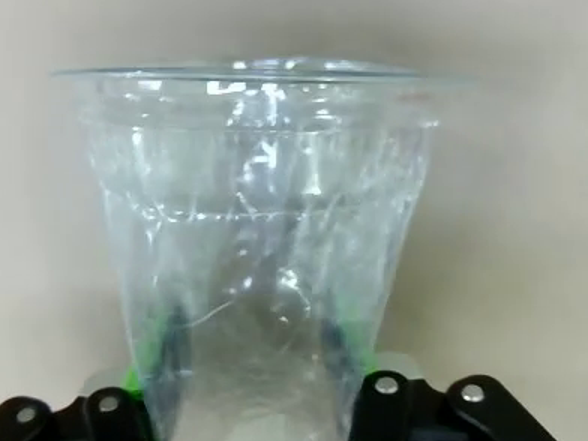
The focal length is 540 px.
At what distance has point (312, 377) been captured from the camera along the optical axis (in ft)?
0.45

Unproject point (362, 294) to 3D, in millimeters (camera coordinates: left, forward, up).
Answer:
(-19, 149, -20)

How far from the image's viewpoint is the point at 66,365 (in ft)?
0.57

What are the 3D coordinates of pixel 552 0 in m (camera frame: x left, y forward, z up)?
(-0.082, 0.148, 0.066)

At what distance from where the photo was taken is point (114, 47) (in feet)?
0.51

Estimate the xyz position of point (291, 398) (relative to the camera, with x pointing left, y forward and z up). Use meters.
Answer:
(0.000, 0.134, -0.045)

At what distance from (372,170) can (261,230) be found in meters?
0.04

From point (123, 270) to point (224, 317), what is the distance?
35 mm

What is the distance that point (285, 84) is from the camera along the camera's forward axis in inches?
5.51

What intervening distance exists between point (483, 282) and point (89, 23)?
147 millimetres

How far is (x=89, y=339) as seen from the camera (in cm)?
17.2

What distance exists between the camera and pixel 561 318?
0.542 feet

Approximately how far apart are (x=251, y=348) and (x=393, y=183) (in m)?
0.06

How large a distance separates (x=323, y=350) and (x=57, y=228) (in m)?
0.09

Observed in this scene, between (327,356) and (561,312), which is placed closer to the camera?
(327,356)

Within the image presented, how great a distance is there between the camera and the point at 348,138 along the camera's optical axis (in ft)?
0.48

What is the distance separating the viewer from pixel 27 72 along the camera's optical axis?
0.517ft

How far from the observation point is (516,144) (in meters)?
0.16

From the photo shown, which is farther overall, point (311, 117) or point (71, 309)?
point (71, 309)

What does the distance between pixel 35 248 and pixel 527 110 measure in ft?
0.53
